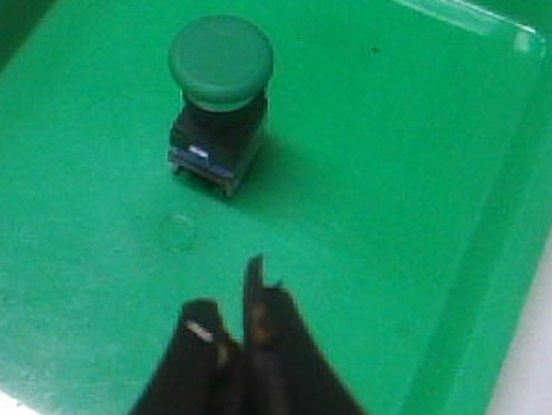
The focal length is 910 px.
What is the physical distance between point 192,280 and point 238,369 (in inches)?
10.68

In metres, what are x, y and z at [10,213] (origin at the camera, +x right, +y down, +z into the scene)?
(-0.108, 0.002, 0.369)

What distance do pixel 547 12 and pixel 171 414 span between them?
376 mm

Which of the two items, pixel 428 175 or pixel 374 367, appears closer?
pixel 374 367

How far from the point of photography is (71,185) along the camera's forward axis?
376 mm

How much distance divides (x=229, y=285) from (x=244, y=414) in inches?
10.66

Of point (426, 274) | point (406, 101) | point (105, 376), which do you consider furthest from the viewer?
point (406, 101)

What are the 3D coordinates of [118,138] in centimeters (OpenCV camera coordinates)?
(-6.8, -2.9, 38.8)

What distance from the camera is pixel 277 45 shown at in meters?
0.42

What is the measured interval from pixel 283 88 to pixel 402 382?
13.6cm

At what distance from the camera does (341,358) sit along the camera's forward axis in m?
0.36

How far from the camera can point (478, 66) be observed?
42.0 centimetres

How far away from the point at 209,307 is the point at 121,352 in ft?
0.82

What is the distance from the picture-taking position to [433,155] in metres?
0.40

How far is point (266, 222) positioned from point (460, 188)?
83mm

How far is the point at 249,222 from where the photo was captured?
377mm

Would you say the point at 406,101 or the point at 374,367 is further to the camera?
the point at 406,101

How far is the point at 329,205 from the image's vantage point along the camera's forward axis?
383 mm

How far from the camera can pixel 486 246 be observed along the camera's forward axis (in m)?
0.36

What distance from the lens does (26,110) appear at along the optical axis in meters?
0.39

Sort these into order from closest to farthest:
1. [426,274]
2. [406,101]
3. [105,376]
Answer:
1. [105,376]
2. [426,274]
3. [406,101]

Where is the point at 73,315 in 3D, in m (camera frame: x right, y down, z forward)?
(-0.078, 0.041, 0.353)

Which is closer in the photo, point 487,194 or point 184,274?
point 184,274
